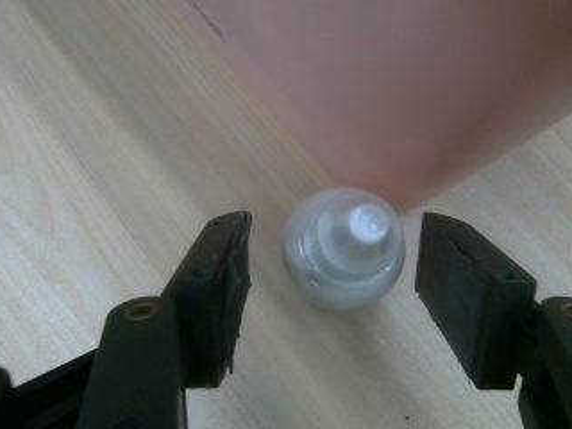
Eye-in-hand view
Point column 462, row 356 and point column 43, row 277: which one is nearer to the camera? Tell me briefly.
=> Looks like point column 462, row 356.
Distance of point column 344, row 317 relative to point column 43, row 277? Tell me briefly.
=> Straight line: 4.4 inches.
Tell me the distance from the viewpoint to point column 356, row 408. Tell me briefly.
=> It's 5.3 inches away.
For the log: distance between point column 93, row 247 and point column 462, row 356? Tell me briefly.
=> Roughly 5.1 inches.
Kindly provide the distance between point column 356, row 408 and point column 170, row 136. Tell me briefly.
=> Looks like 4.8 inches.
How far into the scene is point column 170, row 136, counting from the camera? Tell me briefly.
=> 6.1 inches from the camera.
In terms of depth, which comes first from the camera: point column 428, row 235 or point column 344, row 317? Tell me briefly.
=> Point column 428, row 235, by the look of it.
